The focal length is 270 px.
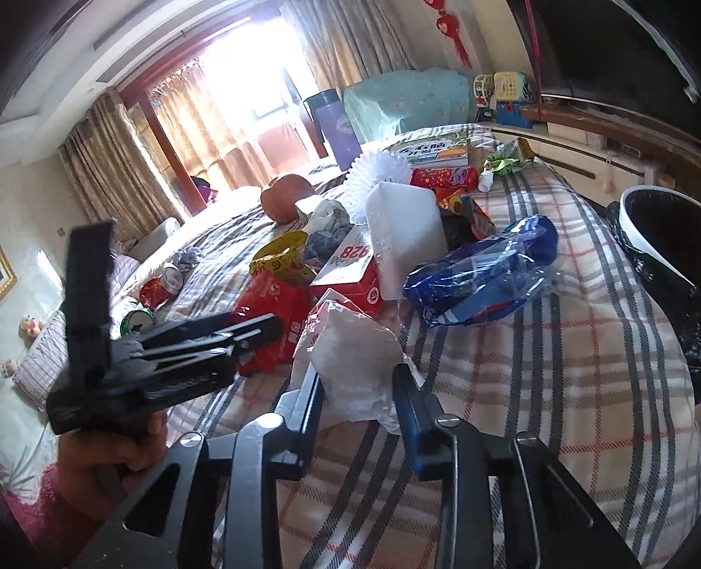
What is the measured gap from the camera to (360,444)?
0.431 feet

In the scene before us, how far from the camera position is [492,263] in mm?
124

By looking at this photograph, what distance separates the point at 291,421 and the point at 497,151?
0.378m

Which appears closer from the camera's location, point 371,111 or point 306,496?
point 306,496

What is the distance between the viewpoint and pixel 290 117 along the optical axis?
3.012m

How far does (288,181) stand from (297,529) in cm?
44.1

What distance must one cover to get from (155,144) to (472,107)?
2.793 meters

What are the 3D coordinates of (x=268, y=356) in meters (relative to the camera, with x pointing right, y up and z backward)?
(-0.065, -0.042, -0.190)

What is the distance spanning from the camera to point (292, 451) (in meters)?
0.070

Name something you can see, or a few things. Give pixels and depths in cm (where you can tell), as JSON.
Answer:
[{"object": "white block", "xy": [403, 228], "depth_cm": 16.8}, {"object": "bin", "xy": [657, 232]}, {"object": "blue wrapper", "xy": [486, 272], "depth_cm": 12.5}, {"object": "crumpled white plastic bag", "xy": [355, 363], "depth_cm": 11.0}]

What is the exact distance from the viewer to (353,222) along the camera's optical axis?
0.847 ft

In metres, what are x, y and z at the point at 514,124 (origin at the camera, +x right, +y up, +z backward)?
(0.868, 0.970, -1.052)

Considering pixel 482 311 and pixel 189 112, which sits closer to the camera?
pixel 482 311

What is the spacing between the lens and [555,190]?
216mm

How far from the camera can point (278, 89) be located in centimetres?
265.4

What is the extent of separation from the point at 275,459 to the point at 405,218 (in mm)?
155

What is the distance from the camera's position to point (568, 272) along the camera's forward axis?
153 millimetres

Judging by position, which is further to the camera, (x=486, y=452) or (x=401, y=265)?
(x=401, y=265)
